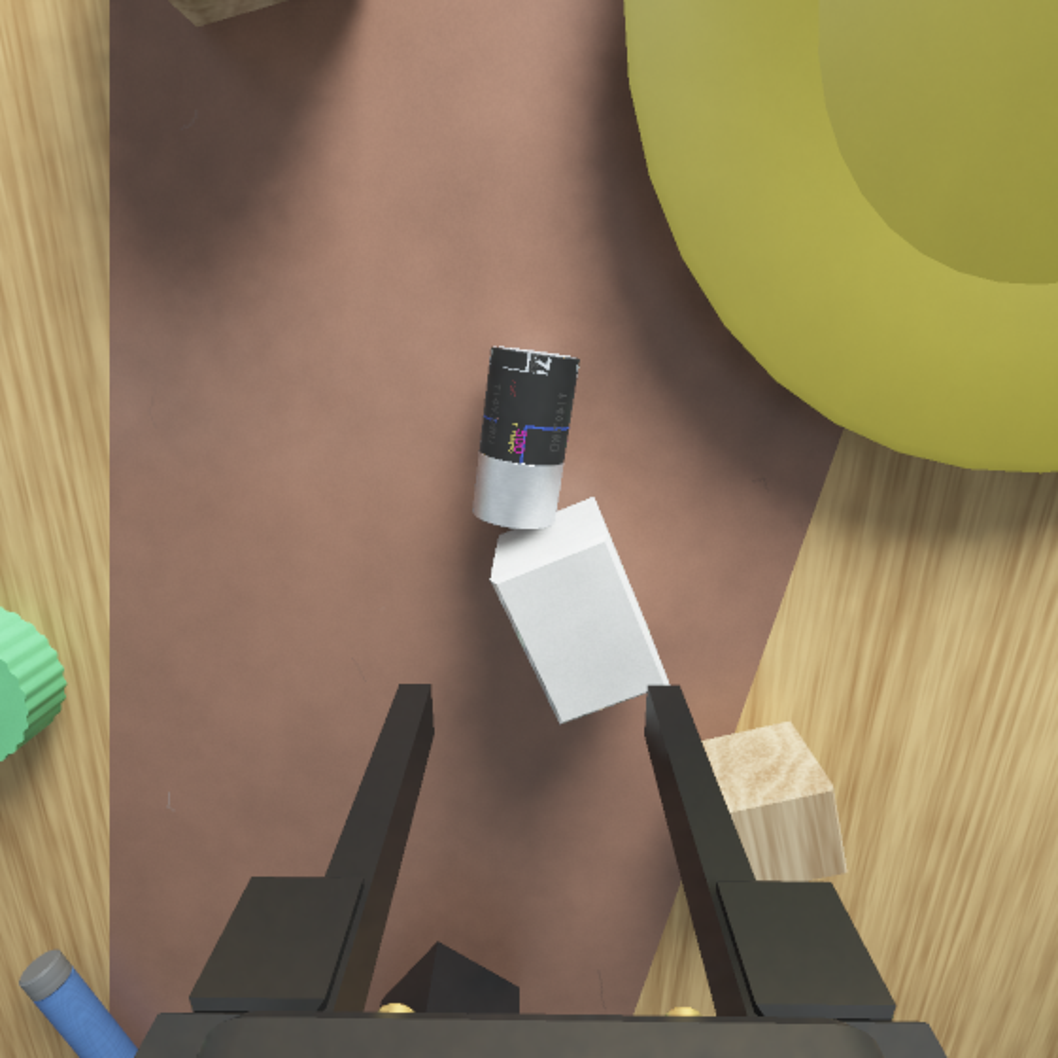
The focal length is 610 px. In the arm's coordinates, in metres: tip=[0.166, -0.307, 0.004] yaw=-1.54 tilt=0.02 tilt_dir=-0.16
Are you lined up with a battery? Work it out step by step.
Battery: at (524, 437)
Going straight down, the gripper lands at: (538, 670)
Error right in the picture ≈ -0.003 m
Error up in the picture ≈ 0.063 m
Picture right, in the arm's axes = (cos(yaw), sin(yaw)) = (cos(-1.54), sin(-1.54)) = (0.031, -1.000)
Picture up, in the arm's axes = (-sin(yaw), cos(yaw)) = (1.000, 0.031)
Move = error right × picture right + error up × picture up = -0.003 × (0.031, -1.000) + 0.063 × (1.000, 0.031) = (0.063, 0.005) m
Goal = tip + move = (0.166, -0.307) + (0.063, 0.005) = (0.229, -0.302) m
Length of the move = √(0.063² + 0.005²) = 0.063 m
Lined up (within 0.02 m)? 0.063 ≥ 0.02, so no
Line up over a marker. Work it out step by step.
Marker: at (74, 1007)
Going straight down, the gripper lands at: (538, 670)
Error right in the picture ≈ -0.197 m
Error up in the picture ≈ -0.180 m
Picture right, in the arm's axes = (cos(yaw), sin(yaw)) = (cos(-1.54), sin(-1.54)) = (0.031, -1.000)
Picture up, in the arm's axes = (-sin(yaw), cos(yaw)) = (1.000, 0.031)
Move = error right × picture right + error up × picture up = -0.197 × (0.031, -1.000) + (-0.180) × (1.000, 0.031) = (-0.186, 0.191) m
Goal = tip + move = (0.166, -0.307) + (-0.186, 0.191) = (-0.020, -0.116) m
Length of the move = √((-0.186)² + 0.191²) = 0.267 m
Lined up before the move (within 0.02 m)? 0.267 ≥ 0.02, so no
